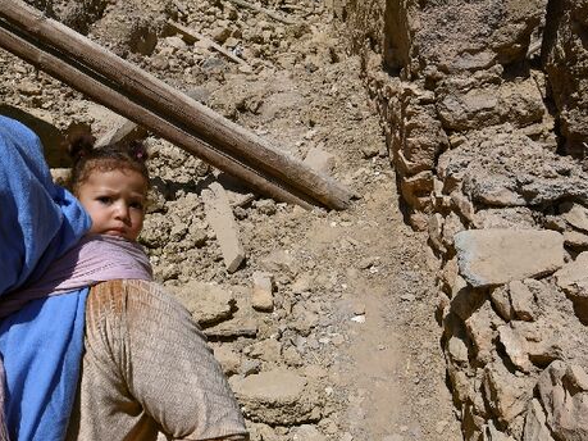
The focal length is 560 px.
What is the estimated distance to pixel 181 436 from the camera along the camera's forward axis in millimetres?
1155

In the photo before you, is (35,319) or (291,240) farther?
(291,240)

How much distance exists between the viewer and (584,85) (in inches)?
104

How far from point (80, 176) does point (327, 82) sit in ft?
12.3

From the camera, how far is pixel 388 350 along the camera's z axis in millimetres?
3051

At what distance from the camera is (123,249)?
4.17ft

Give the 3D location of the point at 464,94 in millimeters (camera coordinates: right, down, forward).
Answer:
(893, -670, 3140)

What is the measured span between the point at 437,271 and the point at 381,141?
134 centimetres

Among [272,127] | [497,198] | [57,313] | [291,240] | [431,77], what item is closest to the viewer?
[57,313]

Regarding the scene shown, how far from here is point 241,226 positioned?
13.6 ft

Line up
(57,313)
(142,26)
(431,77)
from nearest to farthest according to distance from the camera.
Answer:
(57,313) < (431,77) < (142,26)

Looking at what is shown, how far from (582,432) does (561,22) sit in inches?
76.4

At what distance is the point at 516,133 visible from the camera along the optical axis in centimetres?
300

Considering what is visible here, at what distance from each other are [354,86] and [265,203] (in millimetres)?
1410

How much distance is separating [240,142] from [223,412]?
3119 mm

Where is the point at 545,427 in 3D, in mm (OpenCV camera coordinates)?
(829, 696, 1956)

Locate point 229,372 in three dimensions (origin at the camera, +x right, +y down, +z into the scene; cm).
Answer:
(-36, 84, 302)

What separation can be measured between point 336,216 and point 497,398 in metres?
2.01

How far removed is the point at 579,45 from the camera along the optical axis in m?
2.65

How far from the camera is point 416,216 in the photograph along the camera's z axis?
11.6 feet

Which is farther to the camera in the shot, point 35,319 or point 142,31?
point 142,31

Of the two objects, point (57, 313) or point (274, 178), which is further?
point (274, 178)

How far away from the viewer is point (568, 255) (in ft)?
8.28
